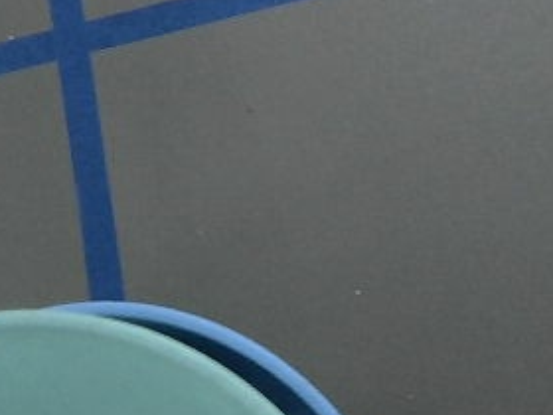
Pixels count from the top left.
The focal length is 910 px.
**how far is the surface at x=376, y=62 from the surface at x=261, y=72 in real life
[inches]**
around 1.3 in

**Estimate the camera's range to the surface at x=261, y=72. [inches]**
around 10.2 in

**Give the depth of the surface at x=376, y=62 relative to the camera. [inches]**
around 10.0 in

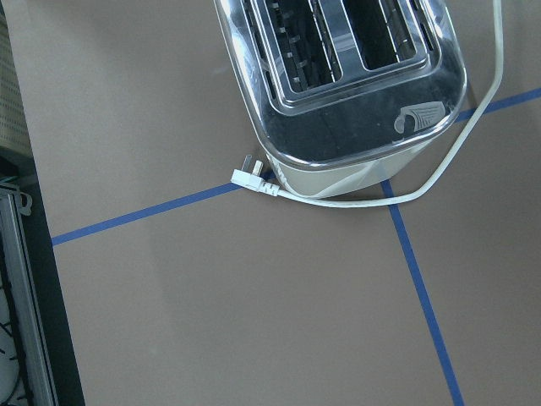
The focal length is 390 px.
**how far is the surface at x=227, y=122 from the toaster near x=339, y=84 in real life
[inches]**
around 8.6 in

**Estimate the camera's range to the surface at x=227, y=122. [inches]**
around 18.2 in

**Give the depth of the toaster near x=339, y=84 relative to the camera. [inches]**
around 10.6 in

